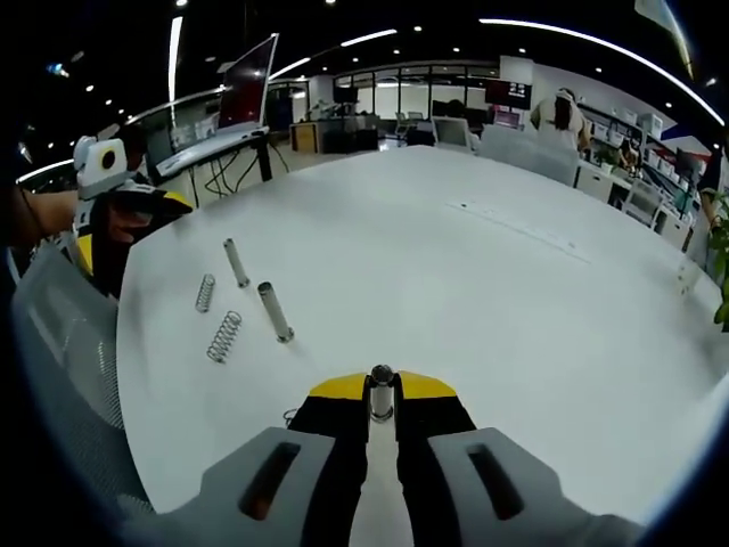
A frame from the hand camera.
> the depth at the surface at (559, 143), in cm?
138.8 centimeters.
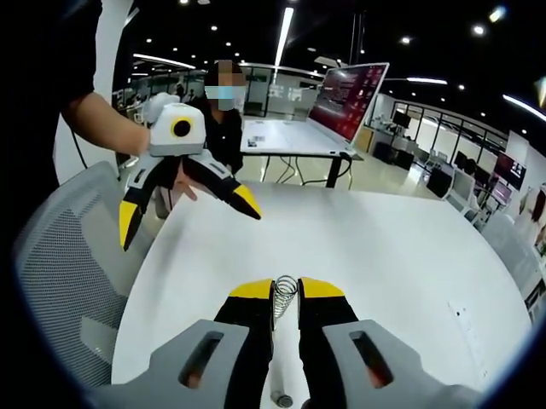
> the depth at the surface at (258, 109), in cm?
509.7 centimeters.
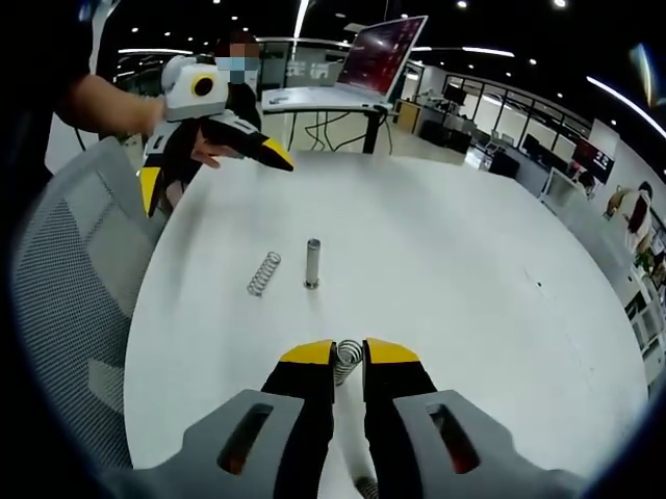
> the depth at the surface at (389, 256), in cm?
27.5 centimeters.
